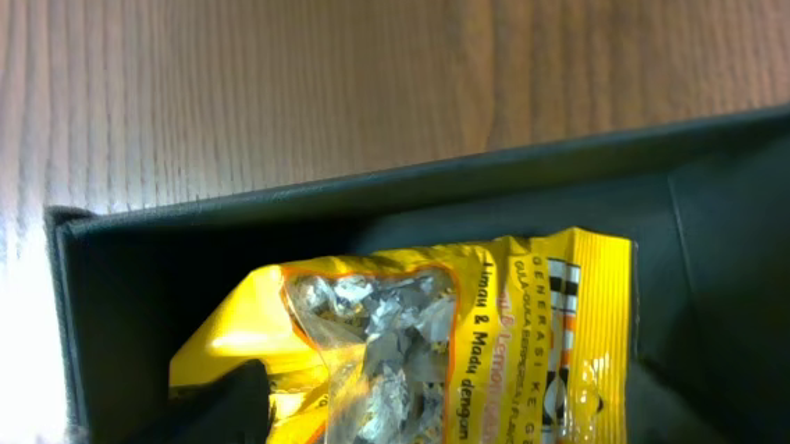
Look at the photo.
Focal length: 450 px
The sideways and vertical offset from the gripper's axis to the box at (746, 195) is 9.4 cm to the right and 2.3 cm up.
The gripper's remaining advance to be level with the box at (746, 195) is 5.9 cm.
